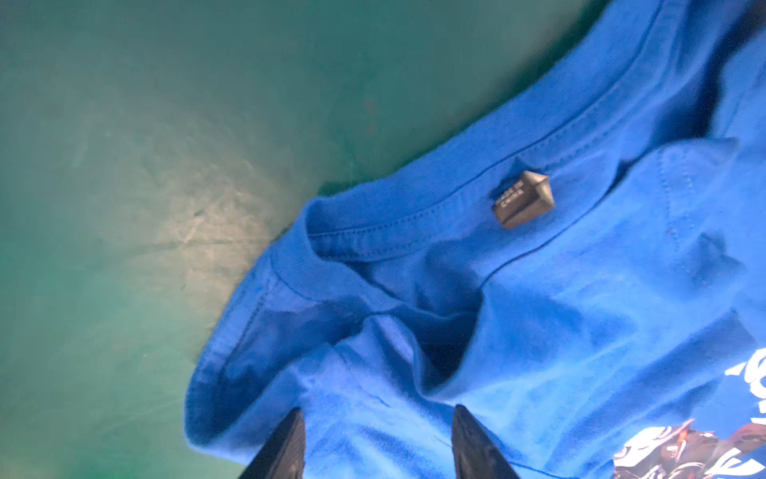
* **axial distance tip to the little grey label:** 31 millimetres
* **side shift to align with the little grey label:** right 53 millimetres
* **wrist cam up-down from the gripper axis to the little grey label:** up 58 millimetres
